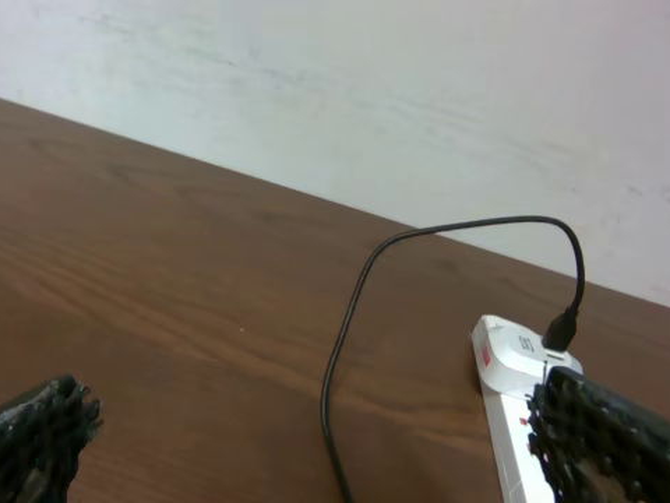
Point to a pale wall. (420, 97)
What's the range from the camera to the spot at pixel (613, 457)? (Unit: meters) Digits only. 0.075
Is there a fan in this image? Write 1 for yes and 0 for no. 0
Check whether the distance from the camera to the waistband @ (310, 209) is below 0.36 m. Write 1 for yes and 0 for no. not in the image
